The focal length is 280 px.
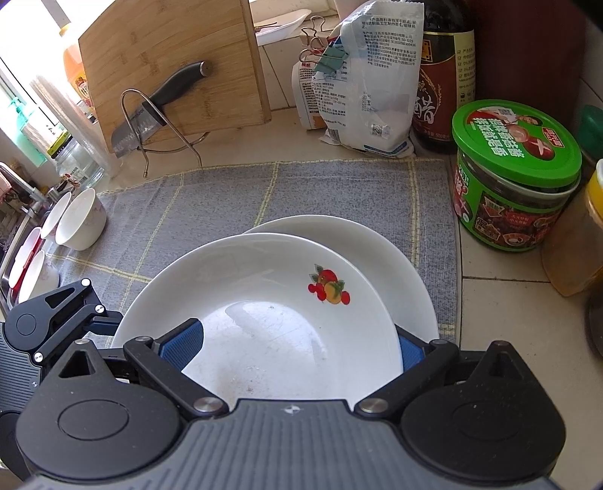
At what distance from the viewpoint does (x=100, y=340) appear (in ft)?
0.865

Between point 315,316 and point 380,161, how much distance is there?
0.592ft

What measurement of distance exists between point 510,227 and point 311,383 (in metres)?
0.163

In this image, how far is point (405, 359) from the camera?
0.325 ft

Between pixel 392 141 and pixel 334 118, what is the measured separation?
0.066m

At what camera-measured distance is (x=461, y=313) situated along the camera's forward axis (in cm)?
16.4

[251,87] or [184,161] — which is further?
[184,161]

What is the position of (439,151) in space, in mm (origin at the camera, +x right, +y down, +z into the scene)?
(146, -105, 235)

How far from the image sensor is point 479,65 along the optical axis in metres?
0.151

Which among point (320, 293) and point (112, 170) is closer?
point (320, 293)

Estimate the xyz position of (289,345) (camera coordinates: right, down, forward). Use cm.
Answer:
(-0.1, 4.7, 14.6)

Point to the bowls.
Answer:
[79, 220]

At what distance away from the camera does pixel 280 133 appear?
33.9cm

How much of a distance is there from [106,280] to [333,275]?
318 mm

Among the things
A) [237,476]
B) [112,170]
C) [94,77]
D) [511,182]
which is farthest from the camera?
[112,170]

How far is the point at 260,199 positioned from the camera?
0.283 meters

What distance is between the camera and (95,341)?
0.871ft

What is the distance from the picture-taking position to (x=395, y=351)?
10.1 cm
